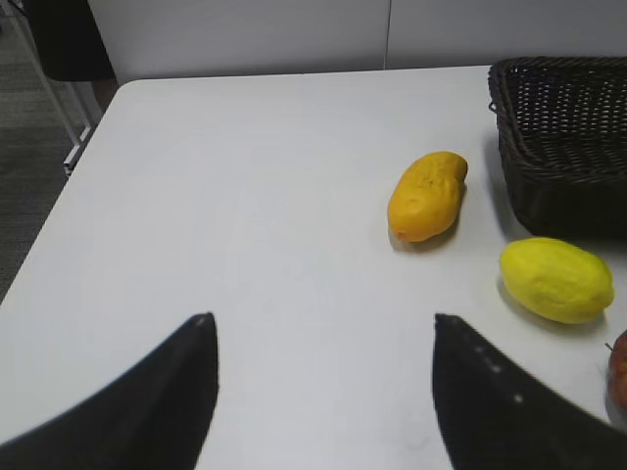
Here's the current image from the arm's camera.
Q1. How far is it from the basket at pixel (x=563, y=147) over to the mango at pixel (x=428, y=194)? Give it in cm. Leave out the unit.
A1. 22.1

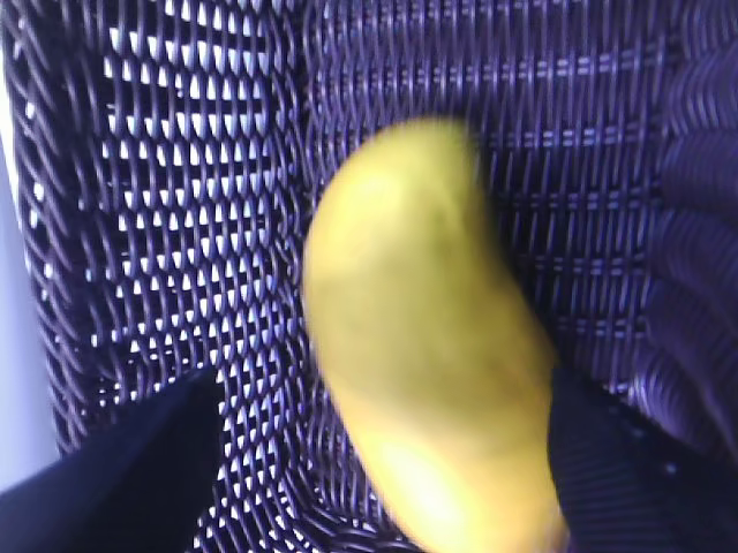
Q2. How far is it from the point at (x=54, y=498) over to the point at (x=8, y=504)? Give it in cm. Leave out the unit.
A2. 0.5

